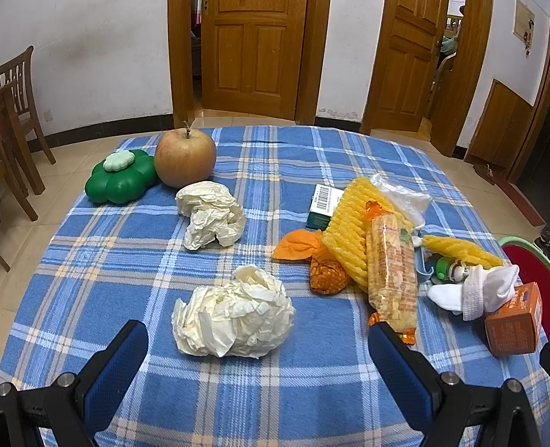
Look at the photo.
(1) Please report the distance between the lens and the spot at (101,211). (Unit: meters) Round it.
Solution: around 0.24 meters
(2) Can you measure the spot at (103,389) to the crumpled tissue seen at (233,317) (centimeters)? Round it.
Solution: around 7 centimeters
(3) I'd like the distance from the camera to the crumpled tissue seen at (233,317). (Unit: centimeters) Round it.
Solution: around 12 centimeters
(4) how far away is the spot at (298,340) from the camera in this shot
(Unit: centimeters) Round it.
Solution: around 16 centimeters
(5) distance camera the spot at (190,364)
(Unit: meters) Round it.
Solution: around 0.14 meters
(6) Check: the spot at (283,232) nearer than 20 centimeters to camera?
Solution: no
